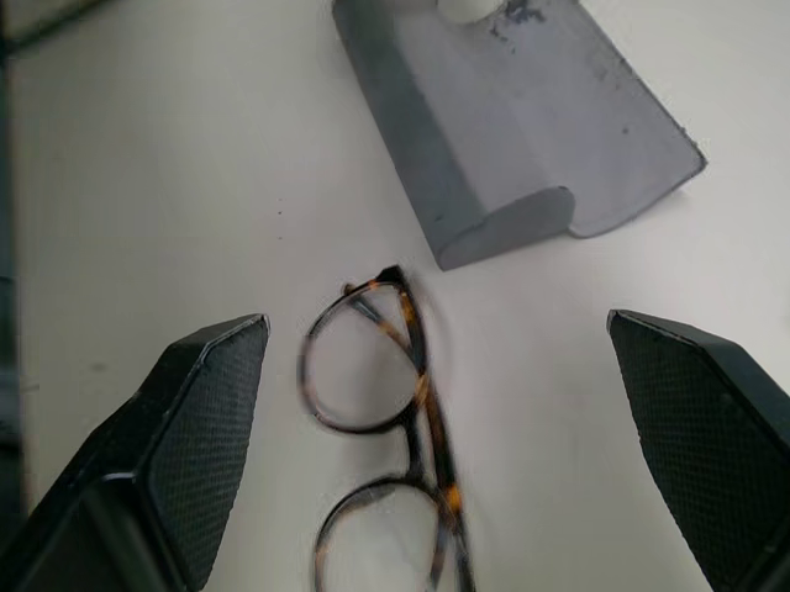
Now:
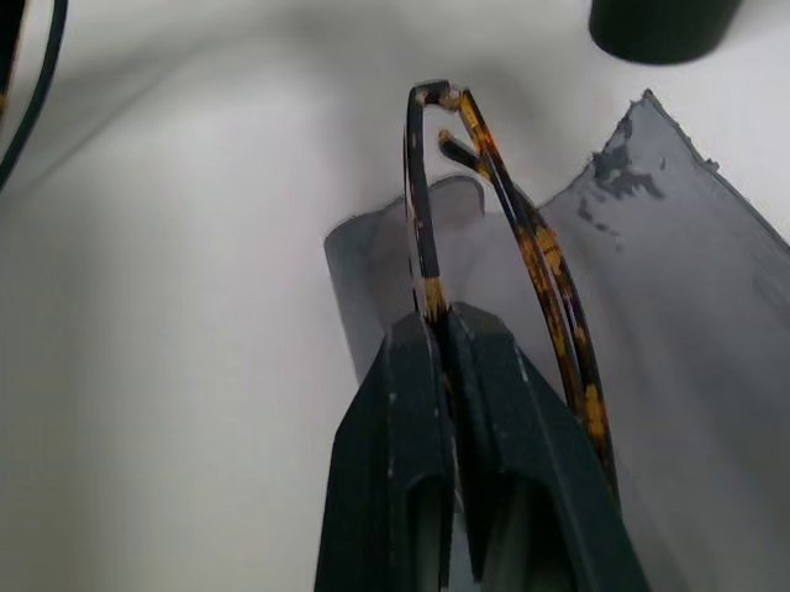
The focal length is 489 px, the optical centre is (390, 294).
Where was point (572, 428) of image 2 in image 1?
on the gripper
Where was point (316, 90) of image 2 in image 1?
out of view
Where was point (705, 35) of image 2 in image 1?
out of view
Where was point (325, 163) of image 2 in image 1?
out of view
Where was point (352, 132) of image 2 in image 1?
out of view
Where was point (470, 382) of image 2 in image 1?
on the gripper
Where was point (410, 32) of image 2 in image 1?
out of view
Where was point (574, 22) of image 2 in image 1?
out of view
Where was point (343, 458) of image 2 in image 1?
on the gripper
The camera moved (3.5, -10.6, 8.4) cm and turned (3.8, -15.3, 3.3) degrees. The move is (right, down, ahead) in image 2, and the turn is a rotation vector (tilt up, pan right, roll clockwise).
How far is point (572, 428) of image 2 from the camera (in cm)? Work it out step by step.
Same point in image 1: it moves with the camera, so can't triangulate
Depth by eye ≈ 6.4 cm
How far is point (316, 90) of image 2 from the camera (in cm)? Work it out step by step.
Same point in image 1: out of view, so can't triangulate
Depth by eye ≈ 23.3 cm
